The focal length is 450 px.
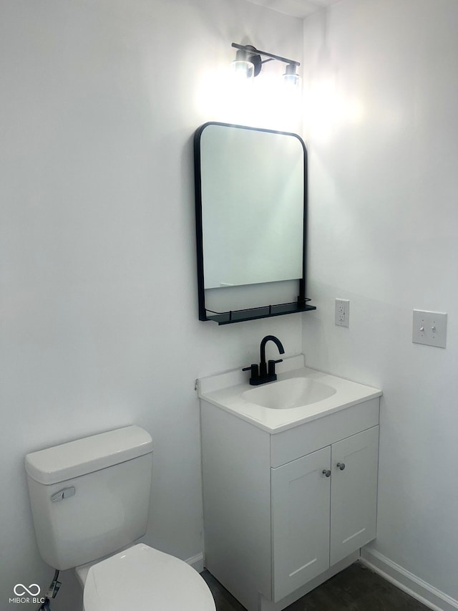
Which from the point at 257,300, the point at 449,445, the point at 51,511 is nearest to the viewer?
the point at 51,511

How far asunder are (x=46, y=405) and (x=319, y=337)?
4.19ft

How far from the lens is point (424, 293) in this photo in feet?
5.74

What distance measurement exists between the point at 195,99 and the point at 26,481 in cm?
158

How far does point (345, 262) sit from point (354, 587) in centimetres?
141

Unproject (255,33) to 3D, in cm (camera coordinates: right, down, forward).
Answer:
(11, -119, 199)

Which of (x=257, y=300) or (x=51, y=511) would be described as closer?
(x=51, y=511)

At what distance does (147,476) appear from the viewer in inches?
65.8

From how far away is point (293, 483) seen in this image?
1.71m

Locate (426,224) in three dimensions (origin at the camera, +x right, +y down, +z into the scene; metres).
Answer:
(0.74, -0.31, 1.71)

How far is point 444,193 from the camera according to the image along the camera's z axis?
164 cm

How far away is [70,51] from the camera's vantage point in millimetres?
1546

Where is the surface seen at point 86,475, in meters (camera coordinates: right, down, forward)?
(-0.48, 0.57, 1.52)

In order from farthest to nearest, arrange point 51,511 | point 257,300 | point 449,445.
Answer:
point 257,300 → point 449,445 → point 51,511

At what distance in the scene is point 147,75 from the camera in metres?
1.72

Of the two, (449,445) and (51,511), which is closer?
(51,511)

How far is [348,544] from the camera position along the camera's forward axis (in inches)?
76.7

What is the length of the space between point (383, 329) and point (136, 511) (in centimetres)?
122

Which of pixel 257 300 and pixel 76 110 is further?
pixel 257 300

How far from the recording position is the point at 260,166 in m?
2.05

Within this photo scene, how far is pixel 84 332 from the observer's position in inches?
65.6

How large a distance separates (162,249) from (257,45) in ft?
3.34

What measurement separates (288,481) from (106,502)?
66 cm
